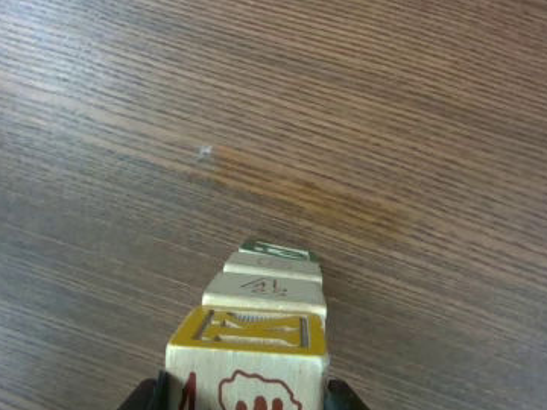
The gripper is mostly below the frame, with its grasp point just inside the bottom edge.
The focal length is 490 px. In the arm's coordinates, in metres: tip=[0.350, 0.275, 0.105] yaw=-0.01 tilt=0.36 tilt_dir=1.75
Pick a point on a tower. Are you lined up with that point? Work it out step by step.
Tower: at (263, 293)
Spot straight below the gripper: (245, 404)
Offset right in the image ≈ 0.002 m
Offset up in the image ≈ 0.014 m
Image right, in the arm's axes = (cos(yaw), sin(yaw)) = (cos(-0.01), sin(-0.01)) = (1.000, -0.010)
Image up, in the arm's axes = (-sin(yaw), cos(yaw)) = (0.010, 1.000)
Move = offset right · image right + offset up · image up = 0.002 · (1.000, -0.010) + 0.014 · (0.010, 1.000) = (0.002, 0.014) m
New position = tip + move = (0.350, 0.275) + (0.002, 0.014) = (0.352, 0.289) m
Distance to move = √(0.002² + 0.014²) = 0.014 m
Lined up (within 0.02 m)? 0.014 < 0.02, so yes
